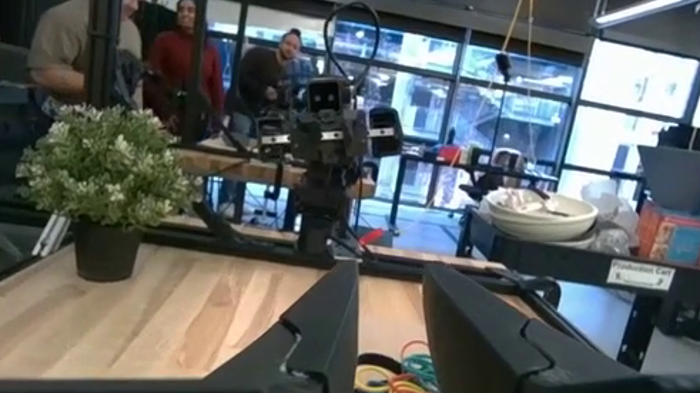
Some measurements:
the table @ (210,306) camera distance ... 570 mm
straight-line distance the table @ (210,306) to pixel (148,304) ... 71 mm
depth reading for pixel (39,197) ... 518 mm
